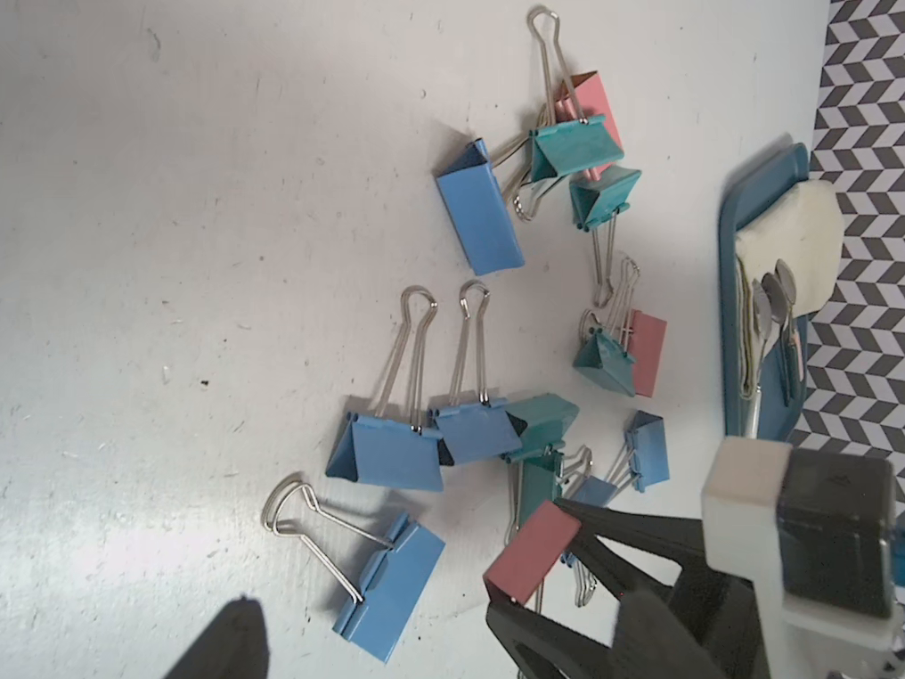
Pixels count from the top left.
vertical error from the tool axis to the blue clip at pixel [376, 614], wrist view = 148 mm down
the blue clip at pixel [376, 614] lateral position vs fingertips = 14 mm to the left
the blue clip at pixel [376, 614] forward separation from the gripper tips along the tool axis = 102 mm
